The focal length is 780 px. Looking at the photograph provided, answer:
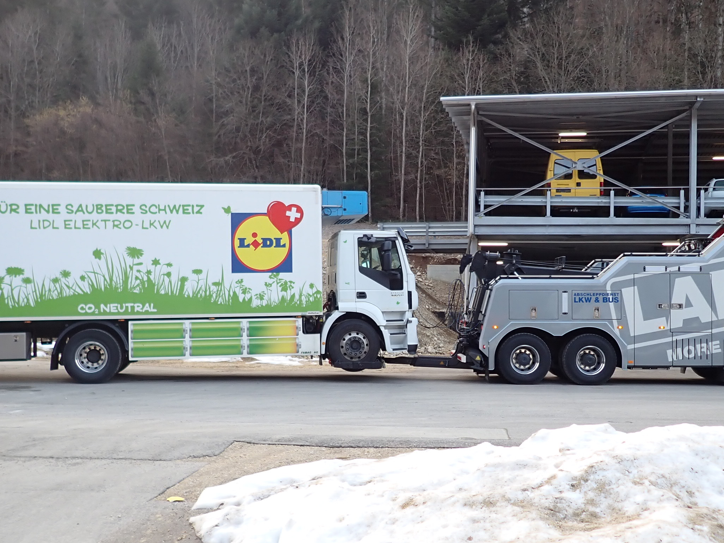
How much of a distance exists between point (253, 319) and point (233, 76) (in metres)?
38.7

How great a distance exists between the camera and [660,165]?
32716mm

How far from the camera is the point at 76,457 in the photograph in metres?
8.13

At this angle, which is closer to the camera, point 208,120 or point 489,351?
point 489,351

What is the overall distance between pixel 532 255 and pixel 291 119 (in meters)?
27.2

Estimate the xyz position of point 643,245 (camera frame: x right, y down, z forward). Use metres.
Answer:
(9.14, -0.84, 25.06)

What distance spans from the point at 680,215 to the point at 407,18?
3112cm

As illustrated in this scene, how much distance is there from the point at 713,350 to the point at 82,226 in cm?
1266

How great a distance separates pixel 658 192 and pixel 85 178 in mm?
35760

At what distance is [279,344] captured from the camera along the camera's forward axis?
1578 cm

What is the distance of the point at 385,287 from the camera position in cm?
1594

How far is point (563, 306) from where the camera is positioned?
50.0 feet

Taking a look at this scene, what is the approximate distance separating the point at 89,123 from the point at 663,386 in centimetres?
4704

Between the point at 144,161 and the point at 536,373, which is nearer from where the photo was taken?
the point at 536,373

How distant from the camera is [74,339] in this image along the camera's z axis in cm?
1555

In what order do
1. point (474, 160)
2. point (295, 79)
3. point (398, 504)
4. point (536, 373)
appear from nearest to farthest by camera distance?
point (398, 504), point (536, 373), point (474, 160), point (295, 79)

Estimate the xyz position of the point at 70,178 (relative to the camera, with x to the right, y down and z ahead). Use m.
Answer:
(-19.74, -6.28, 53.74)

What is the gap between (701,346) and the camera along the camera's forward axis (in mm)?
15005

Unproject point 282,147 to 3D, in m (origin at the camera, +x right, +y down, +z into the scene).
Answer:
(-5.12, -8.06, 50.94)

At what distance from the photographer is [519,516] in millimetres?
4603

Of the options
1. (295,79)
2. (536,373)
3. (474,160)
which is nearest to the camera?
(536,373)

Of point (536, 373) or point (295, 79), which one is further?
point (295, 79)

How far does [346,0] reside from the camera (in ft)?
182
